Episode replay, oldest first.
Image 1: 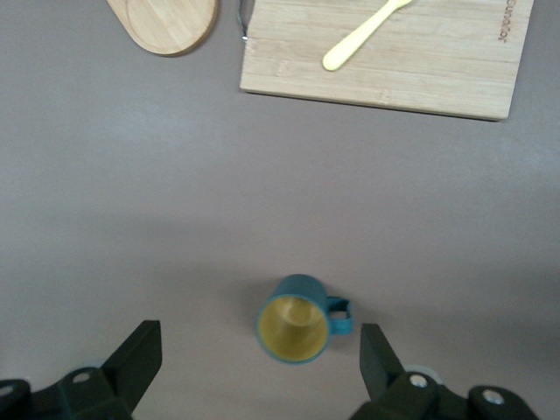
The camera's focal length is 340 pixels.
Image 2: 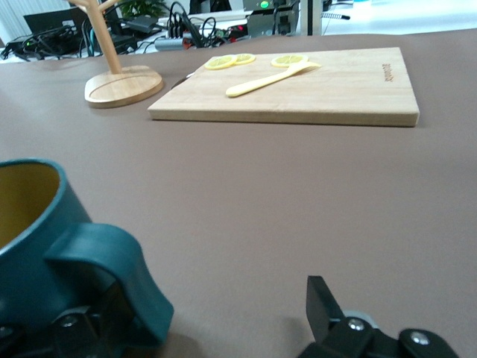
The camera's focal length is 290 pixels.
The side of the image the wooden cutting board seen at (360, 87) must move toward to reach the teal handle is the left.
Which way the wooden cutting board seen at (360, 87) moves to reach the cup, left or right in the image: left.
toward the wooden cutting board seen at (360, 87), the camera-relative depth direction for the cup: farther
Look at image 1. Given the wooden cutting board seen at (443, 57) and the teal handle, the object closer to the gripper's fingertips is the teal handle.
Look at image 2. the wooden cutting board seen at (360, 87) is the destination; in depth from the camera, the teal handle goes farther
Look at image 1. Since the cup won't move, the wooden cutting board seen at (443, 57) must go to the left in the image to meet it.
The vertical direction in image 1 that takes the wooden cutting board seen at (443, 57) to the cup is down.
